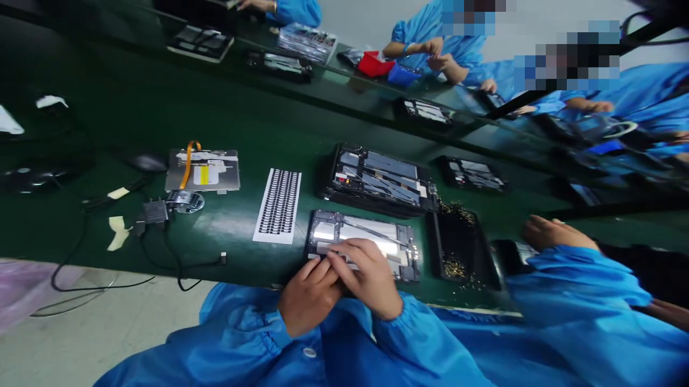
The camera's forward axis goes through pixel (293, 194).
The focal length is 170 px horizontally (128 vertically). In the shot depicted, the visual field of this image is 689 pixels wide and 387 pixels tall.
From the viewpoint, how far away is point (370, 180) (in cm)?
34.7

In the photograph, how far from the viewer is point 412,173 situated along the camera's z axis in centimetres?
39.1

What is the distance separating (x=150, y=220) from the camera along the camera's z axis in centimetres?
27.8

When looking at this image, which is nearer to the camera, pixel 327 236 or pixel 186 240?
pixel 186 240

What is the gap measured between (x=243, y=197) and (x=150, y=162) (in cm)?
19.6

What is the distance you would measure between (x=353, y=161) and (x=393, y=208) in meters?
0.160

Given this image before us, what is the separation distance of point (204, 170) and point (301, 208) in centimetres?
23.1

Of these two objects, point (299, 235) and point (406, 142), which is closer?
point (299, 235)

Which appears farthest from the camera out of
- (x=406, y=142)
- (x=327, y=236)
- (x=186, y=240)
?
(x=406, y=142)

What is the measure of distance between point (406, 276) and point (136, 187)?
564 mm

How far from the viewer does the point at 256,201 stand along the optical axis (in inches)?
13.89

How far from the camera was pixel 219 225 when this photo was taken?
12.54 inches

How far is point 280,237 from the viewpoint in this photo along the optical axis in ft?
1.075

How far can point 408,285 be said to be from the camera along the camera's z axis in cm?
34.1

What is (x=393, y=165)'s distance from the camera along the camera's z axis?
39.1 cm

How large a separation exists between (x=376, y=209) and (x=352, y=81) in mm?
850

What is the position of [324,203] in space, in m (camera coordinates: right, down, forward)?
(0.070, 0.027, 0.387)

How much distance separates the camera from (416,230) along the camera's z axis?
1.418ft

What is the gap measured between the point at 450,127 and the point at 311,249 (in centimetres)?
92.4

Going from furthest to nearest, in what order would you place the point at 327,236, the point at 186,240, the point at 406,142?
the point at 406,142, the point at 327,236, the point at 186,240

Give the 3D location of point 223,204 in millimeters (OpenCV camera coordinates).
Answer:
(-140, 27, 340)

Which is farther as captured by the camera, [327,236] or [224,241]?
[327,236]

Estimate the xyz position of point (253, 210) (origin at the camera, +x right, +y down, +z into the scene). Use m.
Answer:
(-0.081, 0.042, 0.344)
